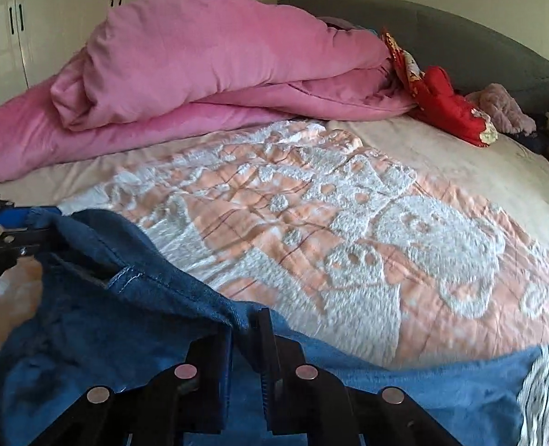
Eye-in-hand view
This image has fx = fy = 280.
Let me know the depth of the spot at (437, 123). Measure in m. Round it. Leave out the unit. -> 0.76
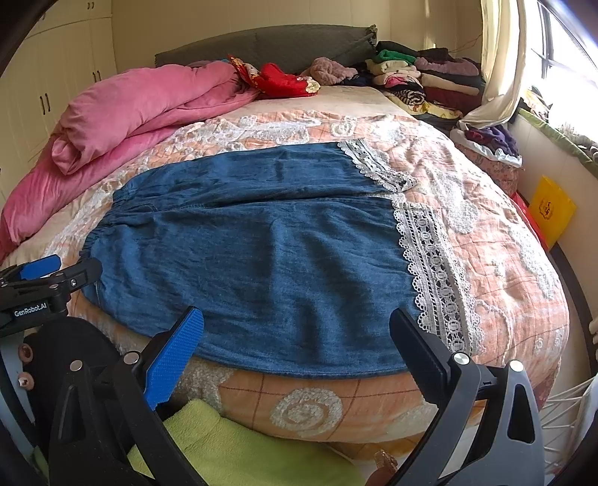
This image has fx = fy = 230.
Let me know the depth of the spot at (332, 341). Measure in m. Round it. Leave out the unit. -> 0.18
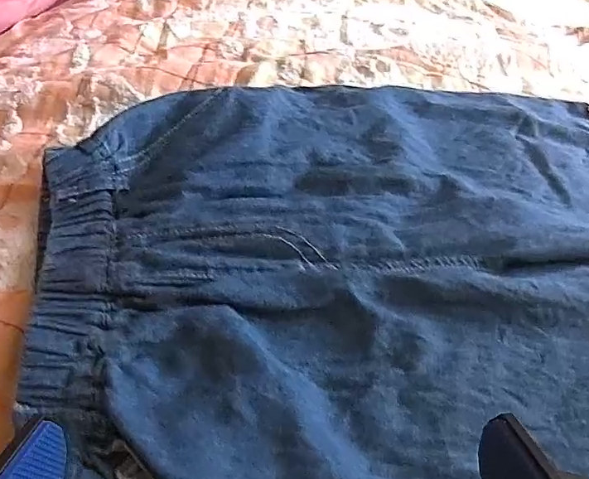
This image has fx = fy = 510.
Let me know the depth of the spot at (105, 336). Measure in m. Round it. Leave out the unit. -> 0.19
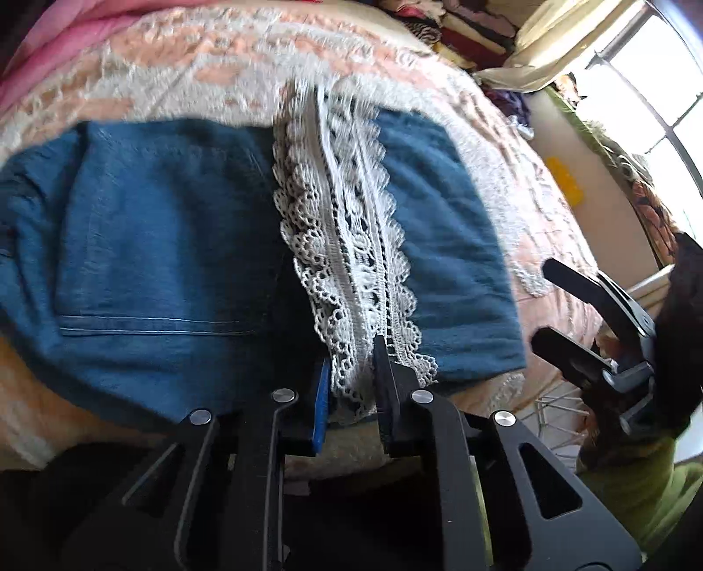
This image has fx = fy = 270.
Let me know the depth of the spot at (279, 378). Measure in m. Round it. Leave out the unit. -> 0.11
